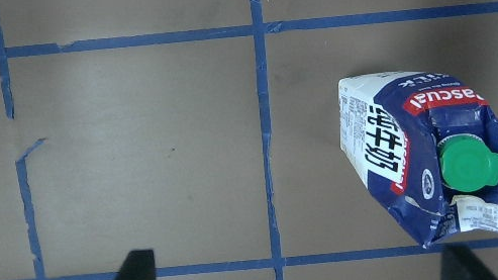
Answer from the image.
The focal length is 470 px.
How far are the gripper fingertips from the green cap at (x=471, y=166)? [cm]
=> 15.3 centimeters
